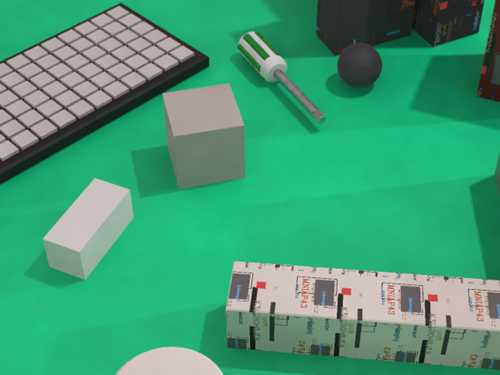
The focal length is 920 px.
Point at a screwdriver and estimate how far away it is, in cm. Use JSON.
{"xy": [273, 68], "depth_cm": 81.7}
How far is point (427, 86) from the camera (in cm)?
82.6
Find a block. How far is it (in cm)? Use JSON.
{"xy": [88, 228], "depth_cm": 66.1}
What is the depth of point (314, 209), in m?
0.71
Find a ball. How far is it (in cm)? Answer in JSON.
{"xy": [359, 65], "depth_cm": 79.7}
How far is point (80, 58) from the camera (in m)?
0.84
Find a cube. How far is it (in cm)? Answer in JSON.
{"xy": [205, 135], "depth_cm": 70.2}
